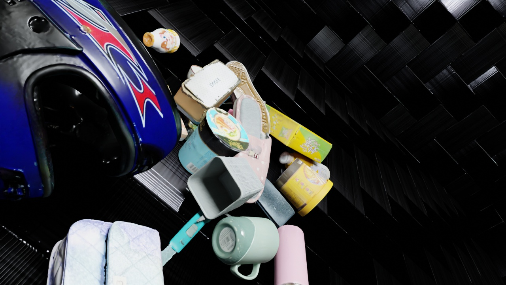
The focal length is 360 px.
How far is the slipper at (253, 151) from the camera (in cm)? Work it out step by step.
Edges: (247, 94), (256, 200)
Physical span across the view ≈ 24.4 cm
Span in the image = √((256 - 247)² + (200 - 94)²) = 106 px
Depth = focal length × physical span / span in the image = 360 × 24.4 / 106 = 82.9 cm
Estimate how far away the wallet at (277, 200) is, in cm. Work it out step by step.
Edges: (265, 181), (293, 215)
Physical span across the view ≈ 10.6 cm
Span in the image = √((293 - 265)² + (215 - 181)²) = 44 px
Depth = focal length × physical span / span in the image = 360 × 10.6 / 44 = 86.7 cm
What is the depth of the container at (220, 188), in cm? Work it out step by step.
Edges: (196, 202), (250, 166)
Physical span across the view ≈ 12.5 cm
Span in the image = √((250 - 196)² + (202 - 166)²) = 65 px
Depth = focal length × physical span / span in the image = 360 × 12.5 / 65 = 69.2 cm
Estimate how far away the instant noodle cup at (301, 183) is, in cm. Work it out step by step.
Edges: (286, 169), (320, 201)
Physical span across the view ≈ 12.3 cm
Span in the image = √((320 - 286)² + (201 - 169)²) = 47 px
Depth = focal length × physical span / span in the image = 360 × 12.3 / 47 = 94.2 cm
